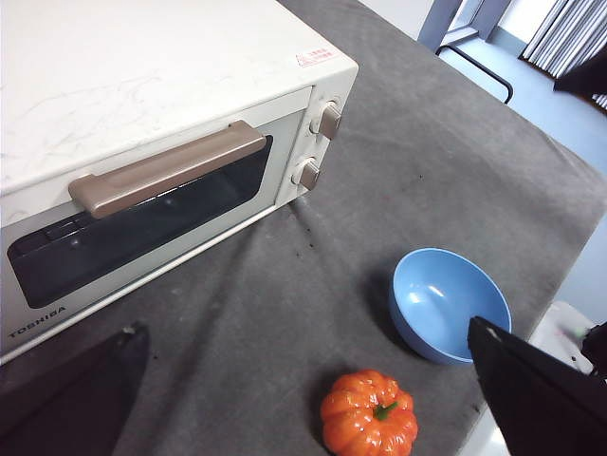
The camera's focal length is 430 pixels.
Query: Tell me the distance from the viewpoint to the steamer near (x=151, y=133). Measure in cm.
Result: 27.8 cm.
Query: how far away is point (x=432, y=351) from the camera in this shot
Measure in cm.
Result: 42.9 cm.
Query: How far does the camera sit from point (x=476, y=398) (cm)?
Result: 46.2 cm.
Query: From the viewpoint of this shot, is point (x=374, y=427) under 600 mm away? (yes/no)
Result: Yes.
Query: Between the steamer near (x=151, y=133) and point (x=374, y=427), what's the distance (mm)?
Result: 285 mm.
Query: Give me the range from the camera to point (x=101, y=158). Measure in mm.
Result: 258 mm.
